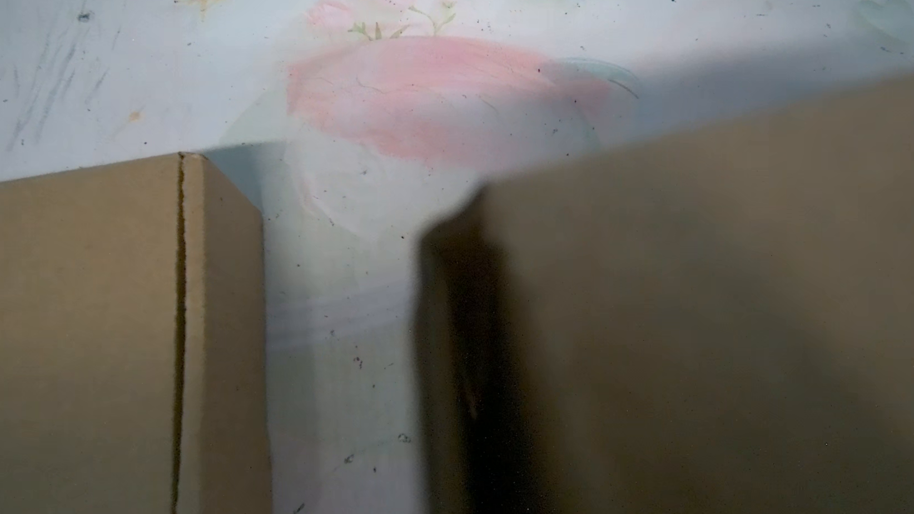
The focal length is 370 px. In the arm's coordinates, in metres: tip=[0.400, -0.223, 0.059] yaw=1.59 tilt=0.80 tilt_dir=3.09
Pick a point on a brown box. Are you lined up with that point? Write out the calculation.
Brown box: pixel (118, 440)
Spot straight below the gripper: (474, 476)
Offset right in the picture ≈ -0.102 m
Offset up in the picture ≈ 0.014 m
Picture right, in the arm's axes = (cos(yaw), sin(yaw)) = (cos(1.59), sin(1.59)) = (-0.019, 1.000)
Picture up, in the arm's axes = (-sin(yaw), cos(yaw)) = (-1.000, -0.019)
Move = offset right · picture right + offset up · picture up = -0.102 · (-0.019, 1.000) + 0.014 · (-1.000, -0.019) = (-0.012, -0.102) m
New position = tip + move = (0.400, -0.223) + (-0.012, -0.102) = (0.388, -0.325) m
Distance to move = √((-0.012)² + (-0.102)²) = 0.103 m
Lined up (within 0.02 m)? 0.103 ≥ 0.02, so no
